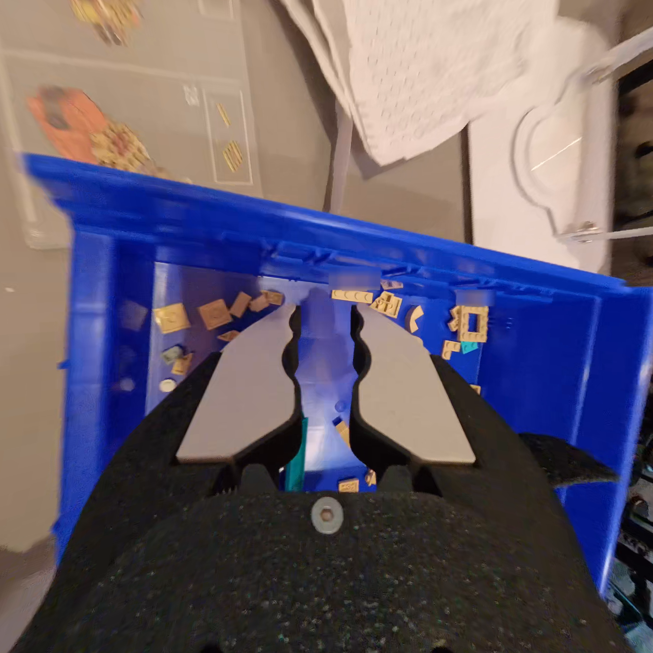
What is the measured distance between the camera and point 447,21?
0.159m

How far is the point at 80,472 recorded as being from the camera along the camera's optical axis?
0.121m

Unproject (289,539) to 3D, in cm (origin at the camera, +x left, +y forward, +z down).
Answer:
(0.6, 4.7, 3.6)

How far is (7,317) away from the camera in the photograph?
0.148 metres

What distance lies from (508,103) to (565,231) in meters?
0.124

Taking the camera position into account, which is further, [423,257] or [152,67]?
[152,67]

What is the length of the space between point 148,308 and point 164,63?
141 millimetres

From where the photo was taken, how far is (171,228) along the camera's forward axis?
0.348 ft

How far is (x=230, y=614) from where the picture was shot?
3.9 cm

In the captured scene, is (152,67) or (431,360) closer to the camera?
(431,360)

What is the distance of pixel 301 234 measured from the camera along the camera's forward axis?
4.01 inches

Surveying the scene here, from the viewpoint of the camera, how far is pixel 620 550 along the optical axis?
1.581 meters

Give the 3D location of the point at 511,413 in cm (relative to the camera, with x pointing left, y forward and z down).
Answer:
(-14.7, 21.9, 6.9)

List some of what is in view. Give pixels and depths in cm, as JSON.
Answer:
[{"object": "blue bin", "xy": [353, 240], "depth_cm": 10.6}]

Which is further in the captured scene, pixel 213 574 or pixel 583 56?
pixel 583 56

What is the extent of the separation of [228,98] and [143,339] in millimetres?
154

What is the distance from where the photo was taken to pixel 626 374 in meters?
0.160

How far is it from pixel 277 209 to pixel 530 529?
0.100 m
